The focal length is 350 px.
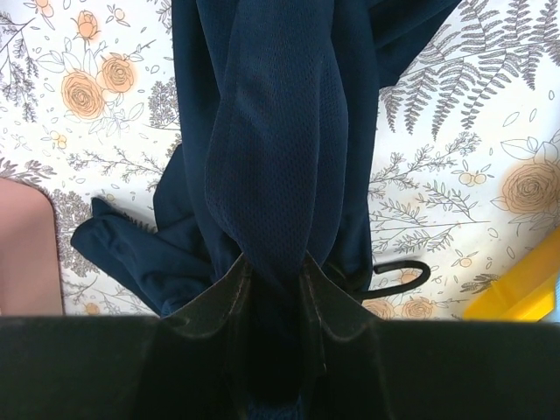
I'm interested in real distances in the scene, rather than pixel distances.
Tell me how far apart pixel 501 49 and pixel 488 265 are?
0.17 m

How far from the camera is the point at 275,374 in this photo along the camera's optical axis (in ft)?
0.39

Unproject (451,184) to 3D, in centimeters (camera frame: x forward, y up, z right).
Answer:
(26.6, 2.3, 13.4)

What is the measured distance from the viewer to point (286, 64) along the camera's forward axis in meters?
0.13

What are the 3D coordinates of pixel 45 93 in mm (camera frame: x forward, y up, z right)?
(294, 104, -203)

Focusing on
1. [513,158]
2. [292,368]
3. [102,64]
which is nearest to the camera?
[292,368]

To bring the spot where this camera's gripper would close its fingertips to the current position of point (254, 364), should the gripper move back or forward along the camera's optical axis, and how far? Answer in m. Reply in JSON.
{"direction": "back", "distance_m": 0.032}

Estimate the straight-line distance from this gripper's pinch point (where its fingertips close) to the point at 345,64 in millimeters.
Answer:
120

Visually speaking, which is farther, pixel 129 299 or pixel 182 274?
pixel 129 299

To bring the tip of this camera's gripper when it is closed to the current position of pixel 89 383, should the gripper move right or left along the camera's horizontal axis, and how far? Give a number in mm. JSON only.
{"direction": "left", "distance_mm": 16}

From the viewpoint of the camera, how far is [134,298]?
0.39 meters

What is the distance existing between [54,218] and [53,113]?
0.371 feet

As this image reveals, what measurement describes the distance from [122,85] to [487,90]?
0.906 ft

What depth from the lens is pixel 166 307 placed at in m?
0.33

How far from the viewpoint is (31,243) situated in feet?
1.06

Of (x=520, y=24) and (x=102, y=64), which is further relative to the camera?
(x=102, y=64)

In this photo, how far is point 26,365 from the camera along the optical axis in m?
0.03

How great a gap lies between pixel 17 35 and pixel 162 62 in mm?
125

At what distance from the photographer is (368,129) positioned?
0.22 m

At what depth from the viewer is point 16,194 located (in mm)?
318

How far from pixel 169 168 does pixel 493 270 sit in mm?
292

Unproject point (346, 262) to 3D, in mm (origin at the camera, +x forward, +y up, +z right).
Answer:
(280, -40, 53)

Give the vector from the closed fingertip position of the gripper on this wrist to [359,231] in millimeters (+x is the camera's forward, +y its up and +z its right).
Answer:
(115, 6, 62)

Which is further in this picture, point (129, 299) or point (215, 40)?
point (129, 299)

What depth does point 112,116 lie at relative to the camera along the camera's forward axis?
292 mm

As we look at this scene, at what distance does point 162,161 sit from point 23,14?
15.2 centimetres

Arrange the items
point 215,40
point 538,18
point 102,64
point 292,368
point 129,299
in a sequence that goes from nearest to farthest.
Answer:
point 292,368 < point 215,40 < point 538,18 < point 102,64 < point 129,299
